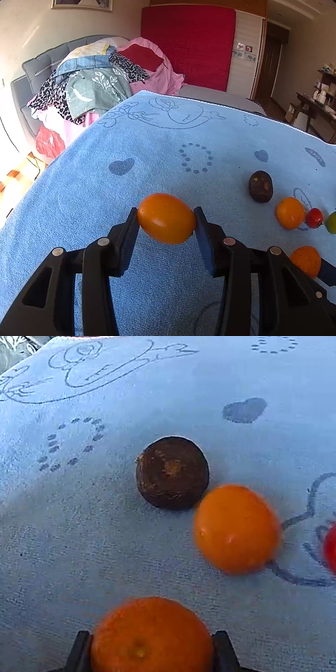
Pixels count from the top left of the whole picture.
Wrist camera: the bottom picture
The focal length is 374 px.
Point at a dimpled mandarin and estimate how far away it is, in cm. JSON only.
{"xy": [152, 658], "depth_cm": 9.8}
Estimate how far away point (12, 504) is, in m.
0.23
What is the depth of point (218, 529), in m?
0.16
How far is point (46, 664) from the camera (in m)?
0.15
